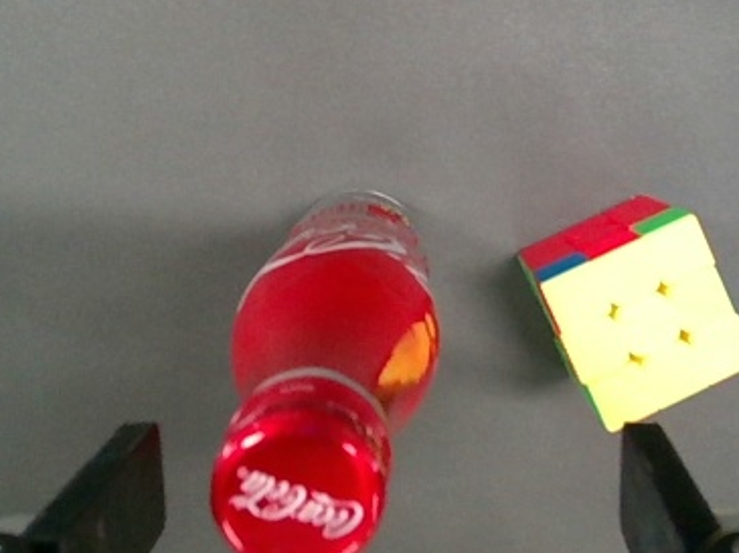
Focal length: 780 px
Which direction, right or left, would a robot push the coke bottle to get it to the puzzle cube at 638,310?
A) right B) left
A
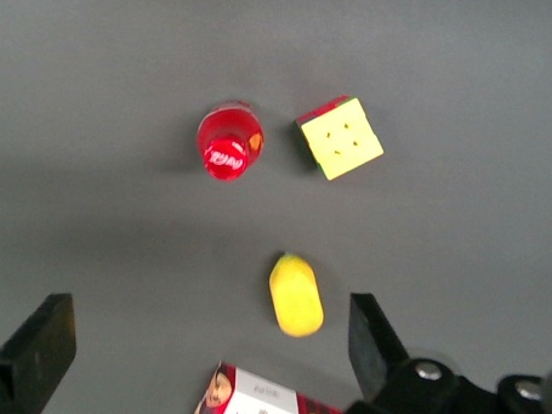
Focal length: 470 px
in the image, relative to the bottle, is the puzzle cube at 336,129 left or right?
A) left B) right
B
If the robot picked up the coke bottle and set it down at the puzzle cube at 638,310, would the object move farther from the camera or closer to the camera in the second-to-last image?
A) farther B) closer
A
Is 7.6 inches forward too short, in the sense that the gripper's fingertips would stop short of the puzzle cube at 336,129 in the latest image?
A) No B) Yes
B
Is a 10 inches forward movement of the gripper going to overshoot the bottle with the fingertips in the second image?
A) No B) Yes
B
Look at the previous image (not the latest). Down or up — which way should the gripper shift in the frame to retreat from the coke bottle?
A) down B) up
A
